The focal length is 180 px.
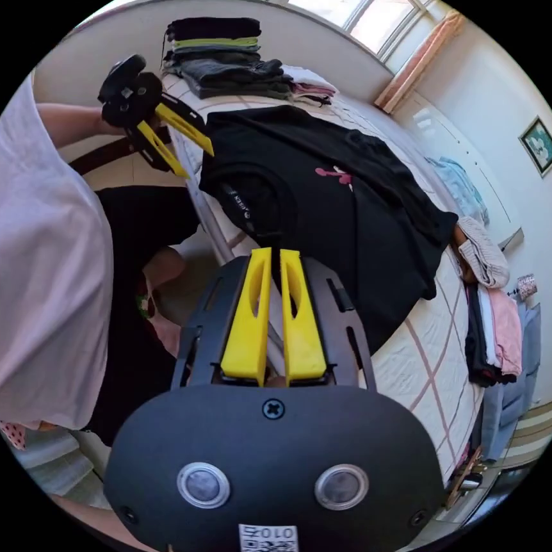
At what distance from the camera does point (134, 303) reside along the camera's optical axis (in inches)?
10.13

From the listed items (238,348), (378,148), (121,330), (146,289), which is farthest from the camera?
(378,148)

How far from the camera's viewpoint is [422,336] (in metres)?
0.236

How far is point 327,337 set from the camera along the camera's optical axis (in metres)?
0.071

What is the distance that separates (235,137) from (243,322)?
342 millimetres

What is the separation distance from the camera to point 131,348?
0.213 m

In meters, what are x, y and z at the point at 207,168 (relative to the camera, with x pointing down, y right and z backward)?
(-0.178, -0.115, -0.255)

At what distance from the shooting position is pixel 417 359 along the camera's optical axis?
21.8 centimetres

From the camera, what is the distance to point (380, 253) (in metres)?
0.253

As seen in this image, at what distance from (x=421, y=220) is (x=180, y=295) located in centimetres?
88.8

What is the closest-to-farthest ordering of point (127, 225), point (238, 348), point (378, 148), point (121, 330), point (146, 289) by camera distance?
point (238, 348), point (121, 330), point (127, 225), point (146, 289), point (378, 148)

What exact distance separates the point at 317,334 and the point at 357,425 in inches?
1.56

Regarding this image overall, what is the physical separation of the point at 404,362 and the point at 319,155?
15.48 inches

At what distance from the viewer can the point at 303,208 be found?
24.2 cm

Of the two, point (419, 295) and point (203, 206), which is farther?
point (203, 206)

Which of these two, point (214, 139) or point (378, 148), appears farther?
point (378, 148)

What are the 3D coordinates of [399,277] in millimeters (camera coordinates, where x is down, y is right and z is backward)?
(3, 199, -247)

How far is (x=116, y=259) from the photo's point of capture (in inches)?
9.08

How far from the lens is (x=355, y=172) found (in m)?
0.313

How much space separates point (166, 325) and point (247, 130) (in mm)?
447

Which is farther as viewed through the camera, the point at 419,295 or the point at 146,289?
the point at 146,289

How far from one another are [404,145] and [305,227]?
130.8 cm

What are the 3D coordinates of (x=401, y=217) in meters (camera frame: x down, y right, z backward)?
(-0.126, 0.269, -0.317)
